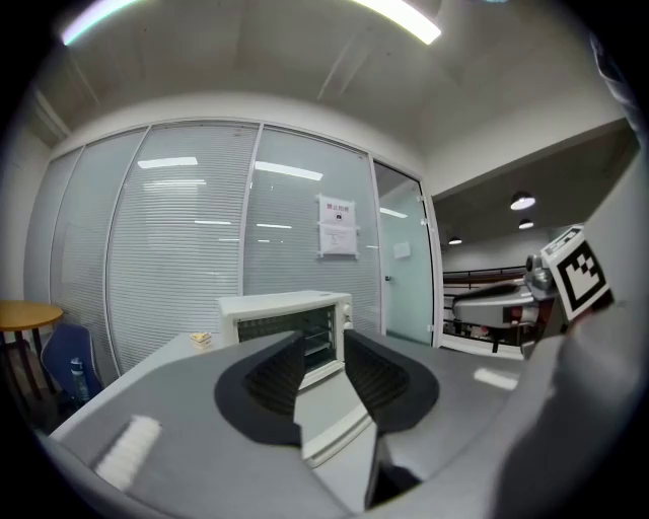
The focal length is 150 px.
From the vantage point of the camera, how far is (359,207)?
1.267 m

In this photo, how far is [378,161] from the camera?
4.806 feet

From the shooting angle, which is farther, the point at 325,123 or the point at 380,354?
the point at 325,123

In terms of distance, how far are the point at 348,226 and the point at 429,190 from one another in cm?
158.9

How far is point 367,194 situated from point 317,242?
0.703 metres

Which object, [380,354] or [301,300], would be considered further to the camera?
[301,300]

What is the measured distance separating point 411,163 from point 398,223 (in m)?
0.868

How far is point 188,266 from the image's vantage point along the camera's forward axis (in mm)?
722

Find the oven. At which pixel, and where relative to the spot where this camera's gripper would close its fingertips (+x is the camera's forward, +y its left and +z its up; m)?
(289, 313), offset (0.268, 0.104, -0.094)

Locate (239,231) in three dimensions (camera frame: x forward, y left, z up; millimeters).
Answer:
(868, 539, 161)

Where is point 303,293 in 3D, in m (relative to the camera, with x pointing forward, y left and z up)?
(0.589, 0.090, -0.144)

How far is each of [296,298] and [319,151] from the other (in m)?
1.276

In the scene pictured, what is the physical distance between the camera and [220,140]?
85.8cm

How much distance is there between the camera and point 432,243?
1.651 m

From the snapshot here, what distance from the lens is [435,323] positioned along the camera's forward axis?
151.9 centimetres

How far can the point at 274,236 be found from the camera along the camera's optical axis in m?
0.957

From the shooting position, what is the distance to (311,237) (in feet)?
3.481

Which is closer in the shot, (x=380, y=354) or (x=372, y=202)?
(x=380, y=354)
